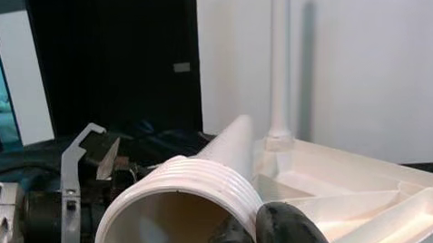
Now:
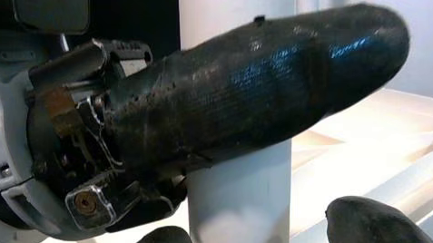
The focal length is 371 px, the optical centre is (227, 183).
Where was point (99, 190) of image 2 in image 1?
moved
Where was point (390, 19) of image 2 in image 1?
moved
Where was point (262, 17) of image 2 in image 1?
moved
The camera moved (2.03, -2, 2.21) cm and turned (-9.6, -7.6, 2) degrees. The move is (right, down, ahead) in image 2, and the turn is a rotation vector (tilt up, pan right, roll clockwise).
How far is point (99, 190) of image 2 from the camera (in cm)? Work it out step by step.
In image 1: it moved, so can't triangulate
Depth ≈ 9.1 cm
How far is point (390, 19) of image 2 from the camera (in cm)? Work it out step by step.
In image 1: it moved, so can't triangulate
Depth ≈ 7.4 cm
